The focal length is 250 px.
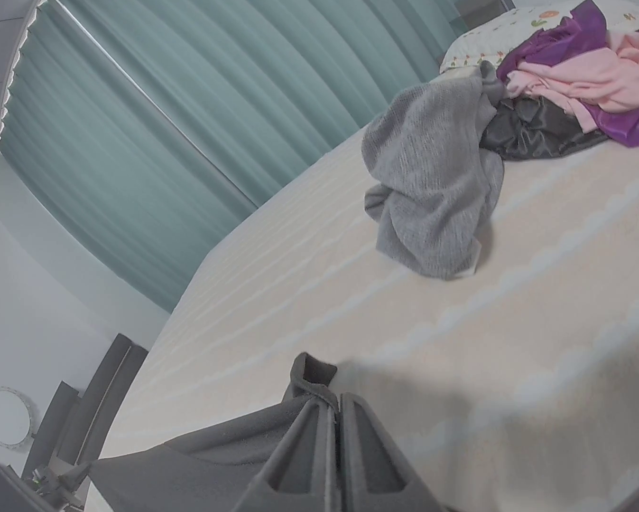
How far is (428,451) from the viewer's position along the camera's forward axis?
11.4 cm

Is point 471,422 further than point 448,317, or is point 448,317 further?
point 448,317

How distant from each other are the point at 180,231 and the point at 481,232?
6.681 ft

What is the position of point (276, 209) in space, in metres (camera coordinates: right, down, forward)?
(-0.156, -0.171, 0.888)

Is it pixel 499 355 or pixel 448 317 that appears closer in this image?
pixel 499 355

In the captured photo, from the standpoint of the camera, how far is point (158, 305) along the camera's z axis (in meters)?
2.357

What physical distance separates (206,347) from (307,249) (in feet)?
0.913

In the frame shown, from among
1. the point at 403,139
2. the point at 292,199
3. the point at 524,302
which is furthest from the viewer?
the point at 292,199

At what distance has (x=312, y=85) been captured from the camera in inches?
46.71

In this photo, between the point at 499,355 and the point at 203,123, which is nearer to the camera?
the point at 499,355

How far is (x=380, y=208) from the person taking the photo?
1.067ft

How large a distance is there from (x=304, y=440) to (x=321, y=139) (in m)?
1.470

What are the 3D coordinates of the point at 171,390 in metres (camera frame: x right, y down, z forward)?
(-0.312, 0.274, 0.424)

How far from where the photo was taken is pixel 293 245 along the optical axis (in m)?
0.491

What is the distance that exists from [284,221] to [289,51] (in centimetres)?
107.2

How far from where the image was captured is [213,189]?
61.84 inches

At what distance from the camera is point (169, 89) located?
119.2 cm

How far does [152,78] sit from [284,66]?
32.75 inches

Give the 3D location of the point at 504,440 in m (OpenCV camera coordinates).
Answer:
(0.100, 0.099, 0.090)

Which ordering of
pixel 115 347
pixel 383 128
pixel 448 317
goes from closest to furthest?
1. pixel 448 317
2. pixel 383 128
3. pixel 115 347

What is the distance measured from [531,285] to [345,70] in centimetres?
142.1

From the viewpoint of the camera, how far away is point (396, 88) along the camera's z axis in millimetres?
1168

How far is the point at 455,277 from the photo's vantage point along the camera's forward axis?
0.190m
